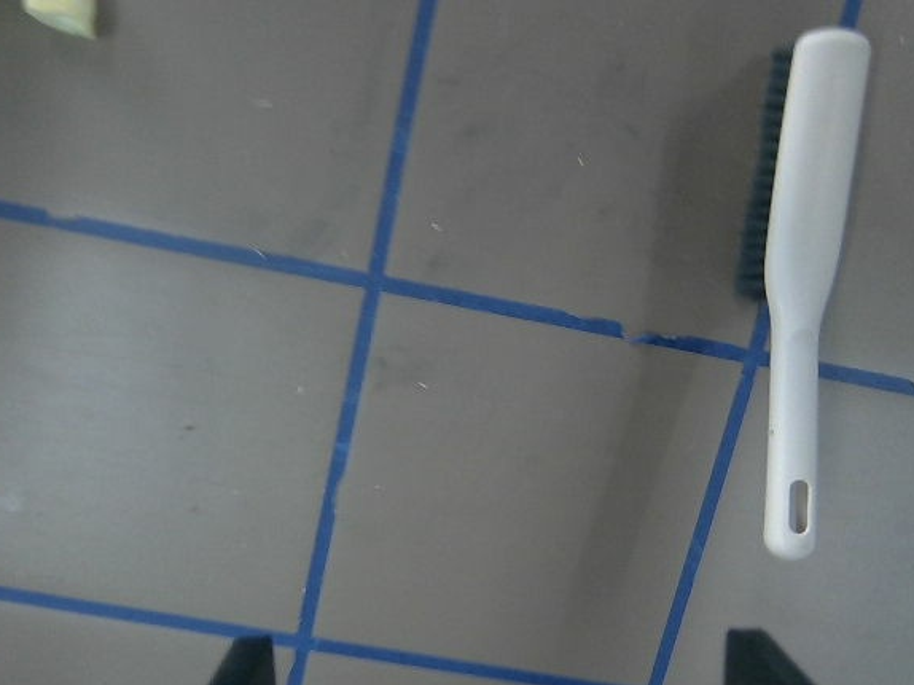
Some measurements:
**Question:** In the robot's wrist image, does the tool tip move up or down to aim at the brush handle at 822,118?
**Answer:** Up

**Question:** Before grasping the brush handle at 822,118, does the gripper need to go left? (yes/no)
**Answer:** No

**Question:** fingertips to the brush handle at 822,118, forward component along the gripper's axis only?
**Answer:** Approximately 240 mm

